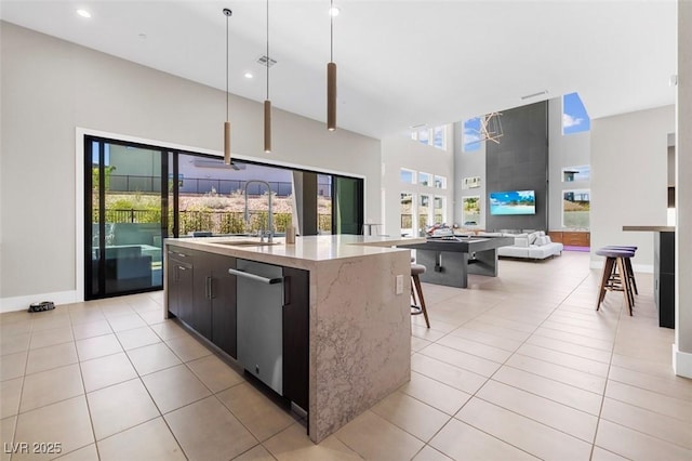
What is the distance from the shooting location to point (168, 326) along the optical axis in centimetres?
308

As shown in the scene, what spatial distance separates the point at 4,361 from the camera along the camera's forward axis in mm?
2238

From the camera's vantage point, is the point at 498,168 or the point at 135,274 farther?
the point at 498,168

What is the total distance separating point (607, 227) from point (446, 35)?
579 cm

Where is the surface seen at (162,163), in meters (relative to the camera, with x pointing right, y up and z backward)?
(-2.79, 1.01, -4.59)

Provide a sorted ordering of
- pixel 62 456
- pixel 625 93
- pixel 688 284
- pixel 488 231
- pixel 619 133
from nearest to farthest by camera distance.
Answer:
1. pixel 62 456
2. pixel 688 284
3. pixel 625 93
4. pixel 619 133
5. pixel 488 231

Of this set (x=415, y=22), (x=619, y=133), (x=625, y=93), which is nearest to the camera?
(x=415, y=22)

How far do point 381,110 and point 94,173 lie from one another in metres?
4.84

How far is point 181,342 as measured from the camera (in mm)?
2654

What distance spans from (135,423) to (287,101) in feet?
17.0

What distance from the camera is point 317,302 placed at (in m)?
1.45

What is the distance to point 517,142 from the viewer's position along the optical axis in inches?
464

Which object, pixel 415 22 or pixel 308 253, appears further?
pixel 415 22

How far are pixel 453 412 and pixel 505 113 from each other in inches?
519

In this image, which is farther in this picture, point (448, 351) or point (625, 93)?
point (625, 93)

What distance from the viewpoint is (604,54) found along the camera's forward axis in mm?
3945

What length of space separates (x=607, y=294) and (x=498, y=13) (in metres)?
4.02

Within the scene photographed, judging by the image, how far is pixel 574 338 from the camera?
2744mm

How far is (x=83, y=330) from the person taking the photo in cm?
290

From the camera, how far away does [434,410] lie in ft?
5.59

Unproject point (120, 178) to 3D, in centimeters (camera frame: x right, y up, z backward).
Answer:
(-317, 74, -424)

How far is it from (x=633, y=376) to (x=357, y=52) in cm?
424

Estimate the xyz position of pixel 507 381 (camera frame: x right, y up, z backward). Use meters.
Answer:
(1.08, -1.01, -2.02)
